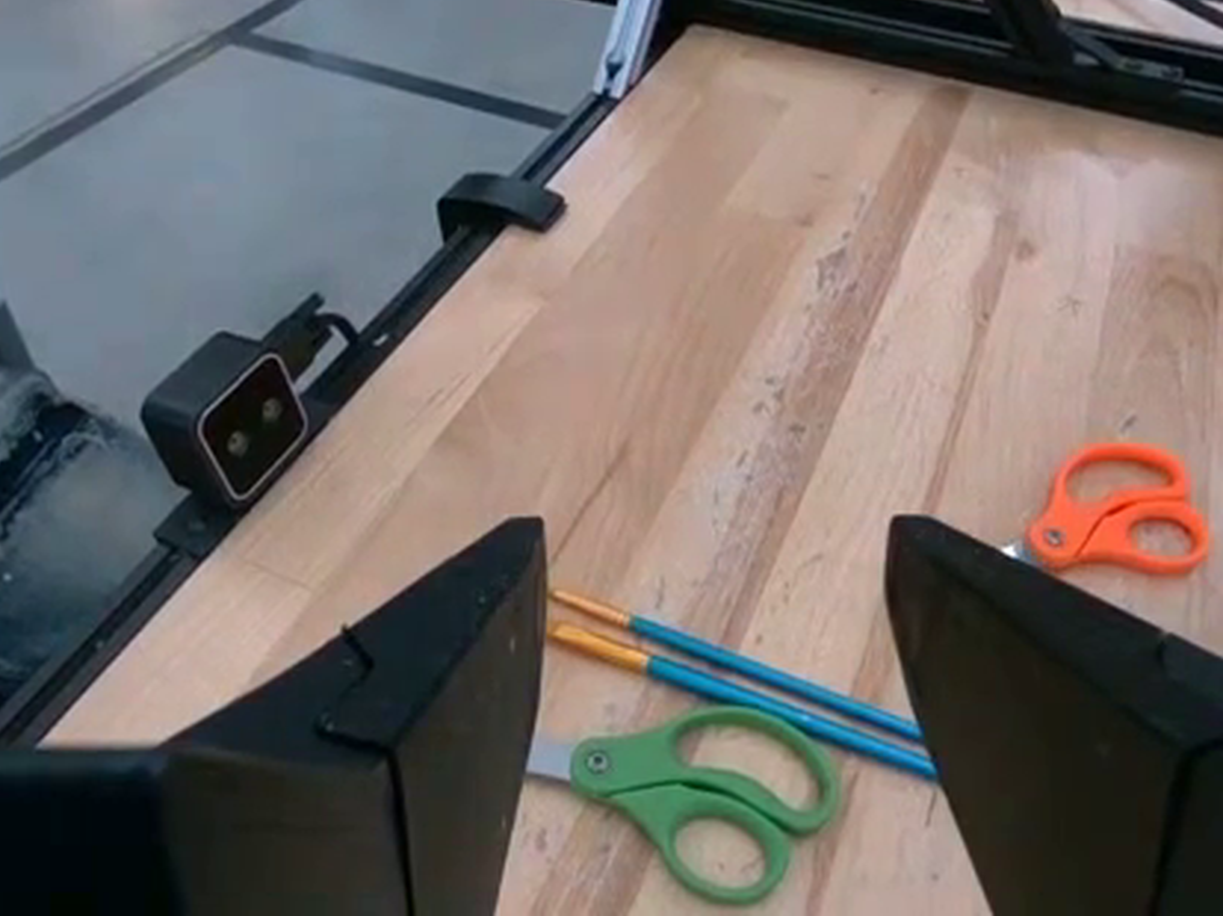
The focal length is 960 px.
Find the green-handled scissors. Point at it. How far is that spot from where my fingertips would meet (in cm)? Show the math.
Where the fingertips would meet: pixel (714, 551), depth: about 10.9 cm
Green-handled scissors: pixel (627, 769), depth: about 28.3 cm
Forward = object depth - fingertip depth = 28.3 - 10.9 = 17.4 cm
Right of the fingertips: about -0.9 cm
Down from the fingertips: about 9.4 cm
Total distance = sqrt(forward^2 + right^2 + down^2) = sqrt(17.4^2 + (-0.9)^2 + 9.4^2) = 19.8 cm
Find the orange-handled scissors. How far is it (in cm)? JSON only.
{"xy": [1079, 533], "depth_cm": 34.3}
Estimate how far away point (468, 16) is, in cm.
245.9
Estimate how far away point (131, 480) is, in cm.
62.9
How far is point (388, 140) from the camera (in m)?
2.053
